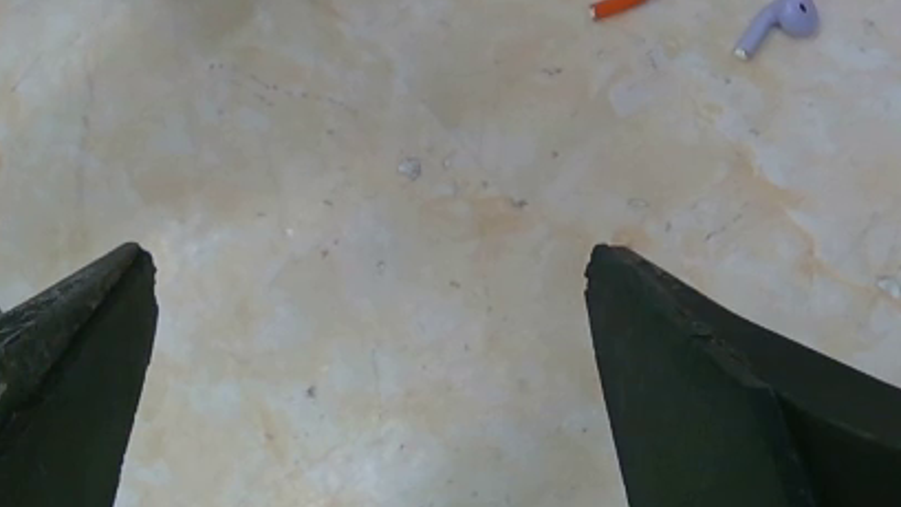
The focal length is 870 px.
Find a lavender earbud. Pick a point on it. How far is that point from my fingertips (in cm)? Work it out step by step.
Where the fingertips would meet: at (376, 261), depth ≈ 14.9 cm
Lavender earbud: at (791, 14), depth ≈ 31.3 cm
Forward = object depth - fingertip depth = 31.3 - 14.9 = 16.4 cm
Right of the fingertips ≈ 14.7 cm
Down from the fingertips ≈ -6.7 cm
Total distance = √(forward² + right² + down²) = √(16.4² + 14.7² + (-6.7)²) = 23.0 cm
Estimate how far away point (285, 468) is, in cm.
30.4
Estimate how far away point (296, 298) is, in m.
0.324
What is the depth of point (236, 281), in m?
0.330
